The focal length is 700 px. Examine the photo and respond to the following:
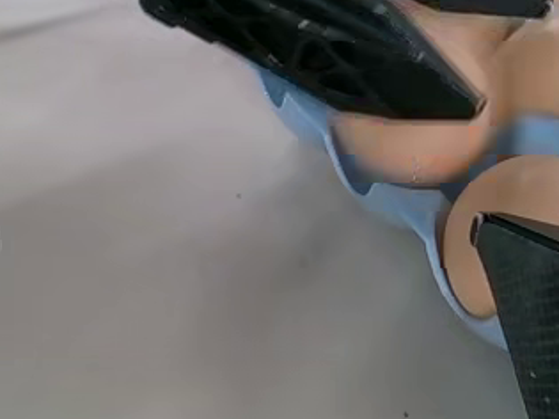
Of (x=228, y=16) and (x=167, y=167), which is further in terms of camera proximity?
(x=167, y=167)

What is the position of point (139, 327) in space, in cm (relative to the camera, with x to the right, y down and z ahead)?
(-3.9, 3.3, 19.2)

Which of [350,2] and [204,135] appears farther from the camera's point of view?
[204,135]

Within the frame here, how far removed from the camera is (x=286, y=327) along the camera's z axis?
19.5 centimetres

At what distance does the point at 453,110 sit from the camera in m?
0.165

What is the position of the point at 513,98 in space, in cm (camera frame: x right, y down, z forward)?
(6.5, -3.1, 20.1)

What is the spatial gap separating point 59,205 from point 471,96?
0.133m

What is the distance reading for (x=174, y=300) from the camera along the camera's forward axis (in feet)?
0.653

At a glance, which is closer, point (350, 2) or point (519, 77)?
point (350, 2)

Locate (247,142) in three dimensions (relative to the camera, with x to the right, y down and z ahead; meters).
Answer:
(-0.011, -0.023, 0.242)

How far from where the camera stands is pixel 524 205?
158 mm

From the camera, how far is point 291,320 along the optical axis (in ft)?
0.645

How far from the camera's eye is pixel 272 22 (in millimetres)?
159

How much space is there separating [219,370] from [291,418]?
2.3 cm

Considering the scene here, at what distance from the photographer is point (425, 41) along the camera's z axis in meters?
0.158

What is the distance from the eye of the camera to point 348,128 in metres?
0.184

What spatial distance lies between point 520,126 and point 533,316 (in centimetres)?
10.7

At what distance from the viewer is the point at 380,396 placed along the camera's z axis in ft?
0.594

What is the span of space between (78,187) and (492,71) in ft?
0.441

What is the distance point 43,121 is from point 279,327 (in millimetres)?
125

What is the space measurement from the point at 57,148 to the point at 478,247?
17.5 cm
